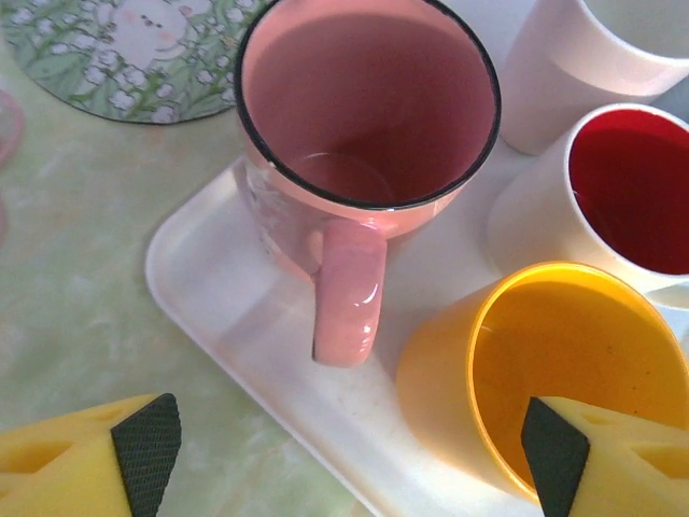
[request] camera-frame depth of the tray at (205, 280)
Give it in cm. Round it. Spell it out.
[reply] Twenty-two centimetres
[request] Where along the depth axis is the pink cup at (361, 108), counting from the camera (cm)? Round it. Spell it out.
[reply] Twenty centimetres
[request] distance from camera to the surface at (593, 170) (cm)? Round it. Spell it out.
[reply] Twenty-three centimetres
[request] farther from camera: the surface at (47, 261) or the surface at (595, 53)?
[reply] The surface at (47, 261)
